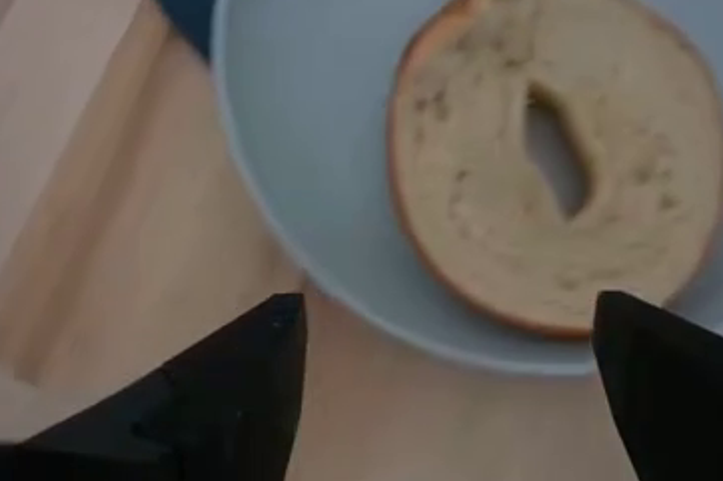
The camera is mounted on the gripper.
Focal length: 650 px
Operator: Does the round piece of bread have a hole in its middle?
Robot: Yes, it does.
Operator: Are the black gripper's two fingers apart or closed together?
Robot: Apart
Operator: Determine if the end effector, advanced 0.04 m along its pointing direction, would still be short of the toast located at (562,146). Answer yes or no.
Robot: yes
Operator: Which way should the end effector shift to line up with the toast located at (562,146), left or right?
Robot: right
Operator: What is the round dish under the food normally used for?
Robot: It is normally used for serving and holding food.
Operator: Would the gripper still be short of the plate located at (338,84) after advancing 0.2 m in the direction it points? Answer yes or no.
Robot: no
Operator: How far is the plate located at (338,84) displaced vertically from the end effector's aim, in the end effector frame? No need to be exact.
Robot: 0.02 m up
